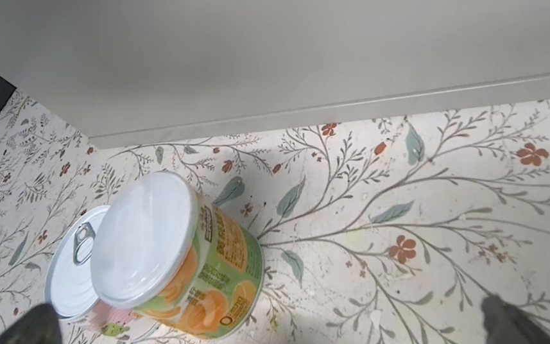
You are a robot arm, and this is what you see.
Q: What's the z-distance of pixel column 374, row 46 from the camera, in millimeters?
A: That's 253 millimeters.
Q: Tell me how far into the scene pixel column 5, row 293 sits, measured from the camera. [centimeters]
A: It's 46.5 centimeters away.
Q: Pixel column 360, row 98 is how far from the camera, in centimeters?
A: It's about 30.4 centimeters away.
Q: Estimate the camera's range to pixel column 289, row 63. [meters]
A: Close to 0.286 meters.
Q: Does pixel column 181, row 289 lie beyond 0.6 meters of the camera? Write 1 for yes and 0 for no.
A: 0
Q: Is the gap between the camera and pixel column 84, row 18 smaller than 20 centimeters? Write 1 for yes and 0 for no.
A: 0
